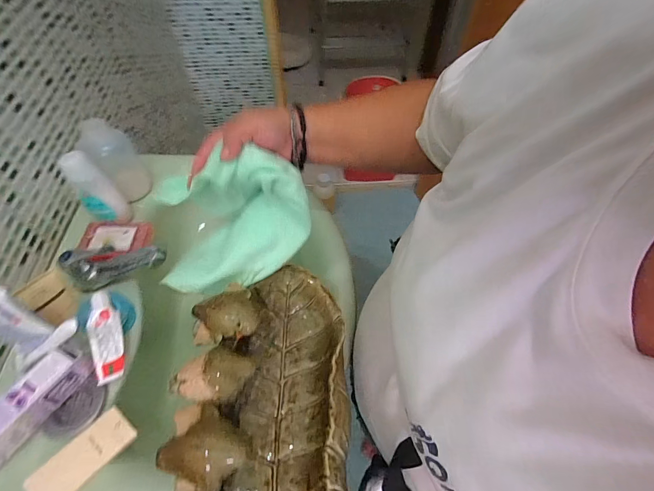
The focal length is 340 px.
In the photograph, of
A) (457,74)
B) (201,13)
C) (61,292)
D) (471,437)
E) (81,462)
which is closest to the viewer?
(471,437)

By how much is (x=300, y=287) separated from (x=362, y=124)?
0.656 feet

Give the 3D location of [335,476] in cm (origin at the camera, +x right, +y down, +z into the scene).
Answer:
(0.8, 20.1, 30.5)

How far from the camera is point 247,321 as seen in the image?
1.099 ft

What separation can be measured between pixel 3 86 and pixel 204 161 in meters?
0.281

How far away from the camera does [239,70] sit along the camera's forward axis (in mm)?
1032

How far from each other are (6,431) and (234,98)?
1.018 metres

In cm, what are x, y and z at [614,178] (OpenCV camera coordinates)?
(13.3, -3.1, 15.1)

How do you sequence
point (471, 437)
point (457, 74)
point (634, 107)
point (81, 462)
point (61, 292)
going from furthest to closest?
point (61, 292) > point (81, 462) > point (457, 74) > point (471, 437) > point (634, 107)

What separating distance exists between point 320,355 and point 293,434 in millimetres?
80

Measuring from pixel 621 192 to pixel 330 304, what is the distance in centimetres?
29.2

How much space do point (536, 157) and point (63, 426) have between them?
0.470m

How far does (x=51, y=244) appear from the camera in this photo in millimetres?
455

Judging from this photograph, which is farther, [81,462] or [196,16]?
[196,16]

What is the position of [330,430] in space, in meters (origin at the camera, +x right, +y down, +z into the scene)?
(0.003, 0.172, 0.324)

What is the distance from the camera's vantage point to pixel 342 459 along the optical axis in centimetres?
31.6

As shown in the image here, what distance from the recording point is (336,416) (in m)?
0.326

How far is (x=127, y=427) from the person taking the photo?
0.355 meters

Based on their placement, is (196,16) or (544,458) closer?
(544,458)

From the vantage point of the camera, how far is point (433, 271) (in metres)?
0.211

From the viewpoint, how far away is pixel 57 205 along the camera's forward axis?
1.544ft

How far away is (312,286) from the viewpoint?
1.323ft

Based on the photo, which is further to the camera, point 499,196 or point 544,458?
point 499,196
